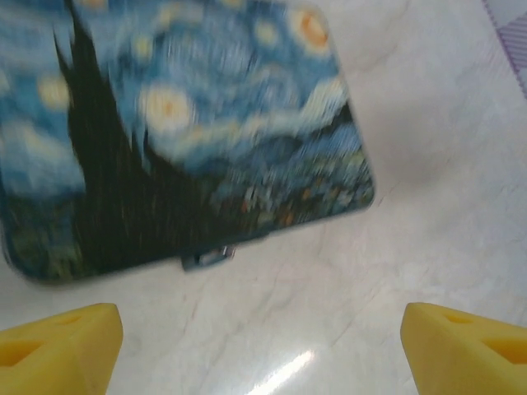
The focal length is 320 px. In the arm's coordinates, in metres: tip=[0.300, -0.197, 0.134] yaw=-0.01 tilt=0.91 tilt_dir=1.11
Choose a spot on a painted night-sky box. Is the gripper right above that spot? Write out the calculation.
Painted night-sky box: at (170, 127)
Spot straight below the gripper: (164, 316)
Offset right in the picture ≈ -0.024 m
Offset up in the picture ≈ 0.075 m
Picture right, in the arm's axes = (cos(yaw), sin(yaw)) = (cos(-0.01), sin(-0.01)) = (1.000, -0.010)
Picture up, in the arm's axes = (-sin(yaw), cos(yaw)) = (0.010, 1.000)
Move = offset right · picture right + offset up · picture up = -0.024 · (1.000, -0.010) + 0.075 · (0.010, 1.000) = (-0.023, 0.075) m
Goal = tip + move = (0.300, -0.197) + (-0.023, 0.075) = (0.277, -0.122) m
Distance to move = √((-0.023)² + 0.075²) = 0.078 m
Lined up (within 0.02 m)? 0.078 ≥ 0.02, so no
